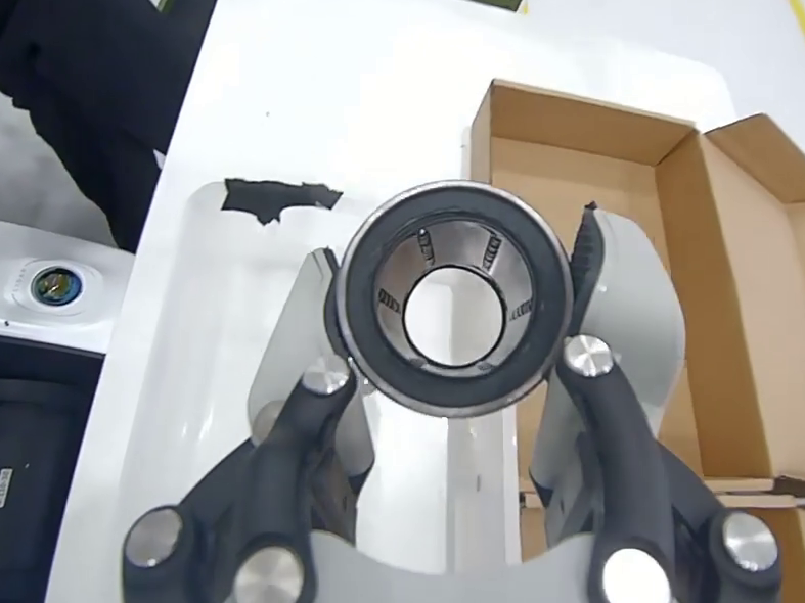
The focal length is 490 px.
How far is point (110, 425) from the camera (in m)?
0.302
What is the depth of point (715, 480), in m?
0.324
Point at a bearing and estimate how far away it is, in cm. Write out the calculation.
Position in the image: (362, 311)
Edge pixels: (408, 407), (500, 190)
Apparent size = √((500 - 408)² + (407 - 190)²) = 236 px
Actual size ≈ 5.0 cm
Distance = focal length · actual size / apparent size = 490 · 5.0 / 236 = 10.4 cm
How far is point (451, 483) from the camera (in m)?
0.342
